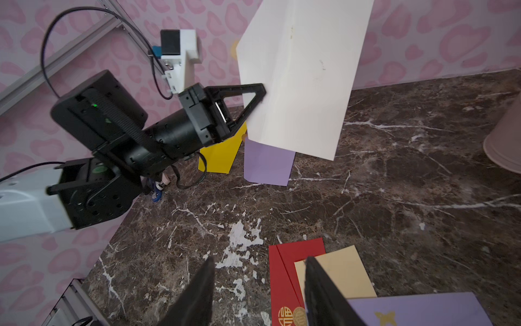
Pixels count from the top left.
For the arm to point straight at the lavender envelope near 444,309, its up/down shift in the gripper's own frame is 7.1in down.
The range from the camera to the lavender envelope near 444,309 is 9.4in.
Between the purple envelope near 268,161 and the round gold seal near 299,313, the closer to the fingers is the round gold seal.
